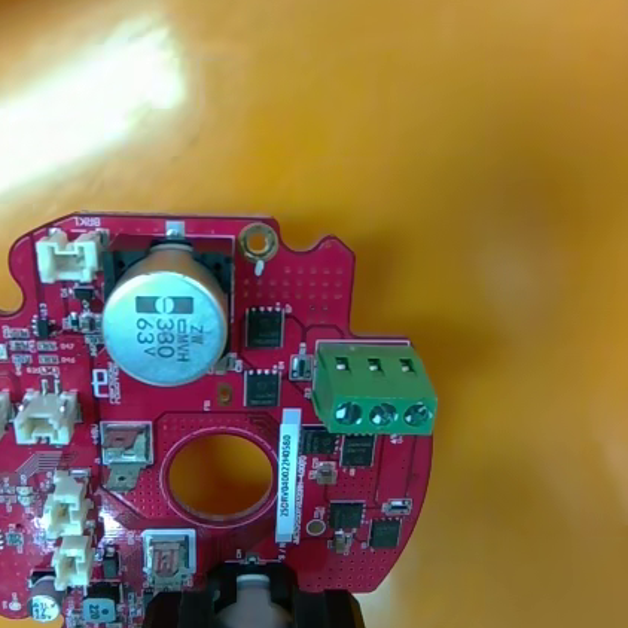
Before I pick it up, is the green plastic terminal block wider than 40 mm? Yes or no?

no

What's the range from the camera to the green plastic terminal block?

87 mm from the camera.

